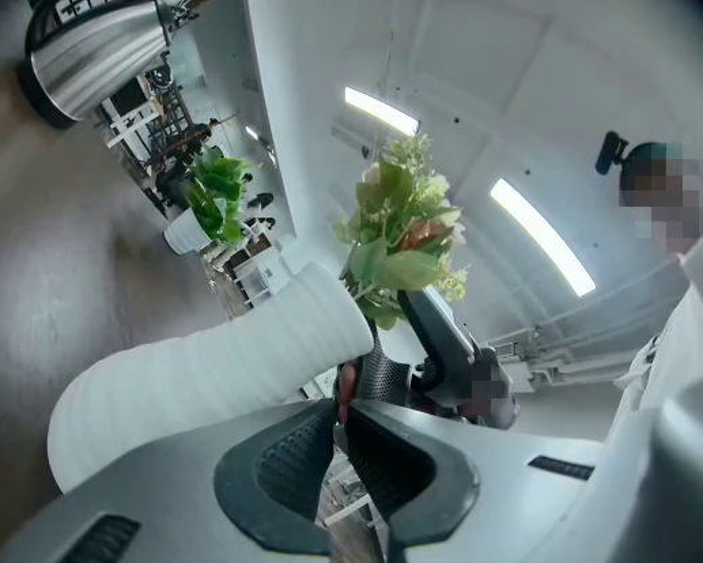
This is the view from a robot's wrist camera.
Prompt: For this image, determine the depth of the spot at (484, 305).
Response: 314.1 cm or so.

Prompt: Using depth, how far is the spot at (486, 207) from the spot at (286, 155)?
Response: Approximately 365.4 cm.

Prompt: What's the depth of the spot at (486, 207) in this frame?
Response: Approximately 243.5 cm.

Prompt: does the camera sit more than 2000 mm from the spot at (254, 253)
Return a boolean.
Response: True

